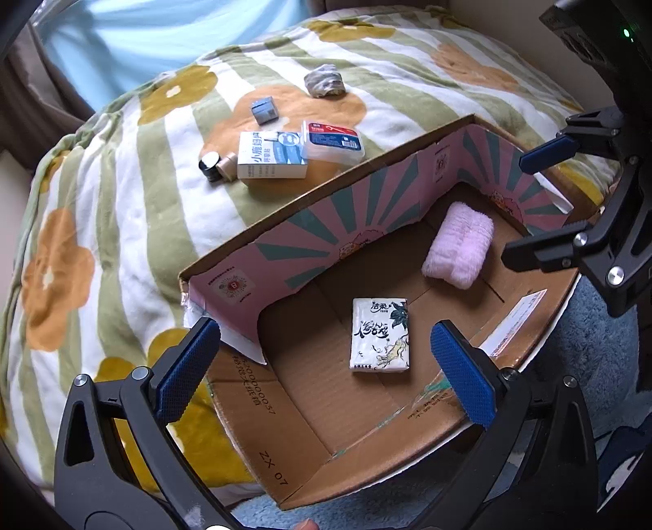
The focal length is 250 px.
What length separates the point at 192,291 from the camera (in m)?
0.162

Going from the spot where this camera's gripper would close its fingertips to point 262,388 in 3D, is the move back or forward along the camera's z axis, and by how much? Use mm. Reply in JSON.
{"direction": "forward", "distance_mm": 31}

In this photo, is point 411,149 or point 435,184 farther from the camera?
point 435,184

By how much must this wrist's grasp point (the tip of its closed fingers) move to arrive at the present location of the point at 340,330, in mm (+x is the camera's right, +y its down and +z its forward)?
(12, 39, 87)

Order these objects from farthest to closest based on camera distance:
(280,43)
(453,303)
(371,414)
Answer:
(280,43) → (453,303) → (371,414)

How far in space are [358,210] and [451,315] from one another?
129 mm

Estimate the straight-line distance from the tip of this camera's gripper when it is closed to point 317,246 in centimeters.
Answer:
9.2

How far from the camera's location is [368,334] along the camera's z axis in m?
0.191

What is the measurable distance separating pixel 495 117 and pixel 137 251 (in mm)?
589

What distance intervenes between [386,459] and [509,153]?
0.268 metres

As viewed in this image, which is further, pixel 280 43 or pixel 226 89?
pixel 280 43

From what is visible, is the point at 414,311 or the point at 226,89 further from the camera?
the point at 226,89

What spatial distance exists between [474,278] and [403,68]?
1.468 ft

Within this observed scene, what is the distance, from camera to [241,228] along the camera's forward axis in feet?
0.934

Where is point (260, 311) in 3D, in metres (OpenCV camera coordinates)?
(-0.064, 0.061, 0.231)

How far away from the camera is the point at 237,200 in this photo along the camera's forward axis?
11.68 inches

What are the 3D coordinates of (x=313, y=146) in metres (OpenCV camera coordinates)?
(-0.016, -0.118, 0.275)

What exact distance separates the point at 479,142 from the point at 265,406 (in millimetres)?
311

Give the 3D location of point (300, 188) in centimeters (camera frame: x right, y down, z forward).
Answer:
(-3.3, -7.4, 30.4)

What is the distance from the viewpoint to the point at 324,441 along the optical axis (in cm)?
16.5

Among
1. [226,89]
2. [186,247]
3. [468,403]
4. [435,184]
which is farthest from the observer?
[226,89]

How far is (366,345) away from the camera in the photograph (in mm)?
185

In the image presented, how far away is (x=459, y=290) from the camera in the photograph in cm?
21.4

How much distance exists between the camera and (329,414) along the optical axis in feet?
0.585

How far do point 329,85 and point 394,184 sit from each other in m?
0.267

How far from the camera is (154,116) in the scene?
44.2cm

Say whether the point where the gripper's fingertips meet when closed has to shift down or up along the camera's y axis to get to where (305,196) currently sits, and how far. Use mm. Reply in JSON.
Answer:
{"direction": "up", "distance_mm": 72}
